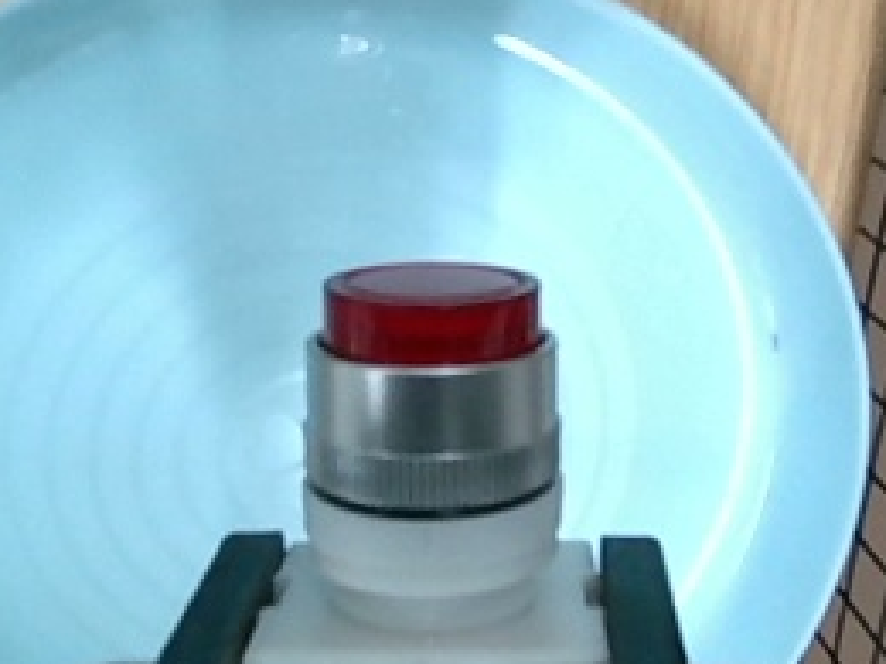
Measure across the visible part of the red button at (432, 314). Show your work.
Real size ≈ 2.3 cm
Edge pixels: (325, 314), (540, 314)
Apparent size = 540 − 325 = 215 px
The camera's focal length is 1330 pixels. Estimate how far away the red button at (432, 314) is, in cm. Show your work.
Distance = focal length × real size / apparent size = 1330 × 2.3 / 215 = 14.2 cm
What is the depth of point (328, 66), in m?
0.205
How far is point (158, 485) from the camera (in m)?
0.221
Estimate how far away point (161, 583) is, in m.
0.226
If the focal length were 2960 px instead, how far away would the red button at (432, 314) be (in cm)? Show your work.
Distance = focal length × real size / apparent size = 2960 × 2.3 / 215 = 31.7 cm
